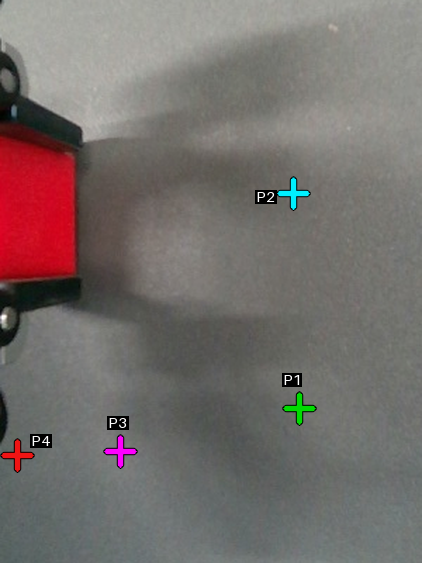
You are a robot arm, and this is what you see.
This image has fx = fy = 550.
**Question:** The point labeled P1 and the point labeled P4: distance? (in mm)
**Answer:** 88 mm

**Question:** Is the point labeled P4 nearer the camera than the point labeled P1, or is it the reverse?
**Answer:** The point labeled P1

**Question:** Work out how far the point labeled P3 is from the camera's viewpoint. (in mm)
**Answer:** 158 mm

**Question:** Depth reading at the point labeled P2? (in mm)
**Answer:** 139 mm

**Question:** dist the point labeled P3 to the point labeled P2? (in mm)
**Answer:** 87 mm

